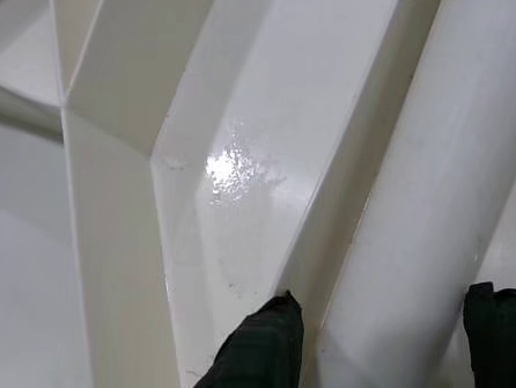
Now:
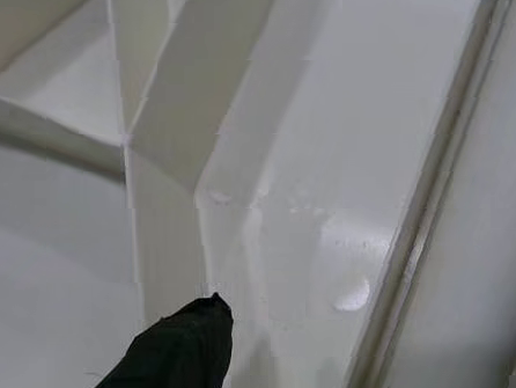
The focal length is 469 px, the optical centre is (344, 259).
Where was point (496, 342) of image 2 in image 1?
moved
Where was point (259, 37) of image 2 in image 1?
out of view
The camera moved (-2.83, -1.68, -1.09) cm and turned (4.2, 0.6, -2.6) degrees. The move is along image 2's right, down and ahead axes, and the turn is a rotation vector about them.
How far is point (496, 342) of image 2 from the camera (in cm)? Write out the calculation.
In image 1: it moved, so can't triangulate
Depth ≈ 9.9 cm
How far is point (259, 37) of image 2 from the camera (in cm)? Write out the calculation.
In image 1: out of view, so can't triangulate
Depth ≈ 18.2 cm
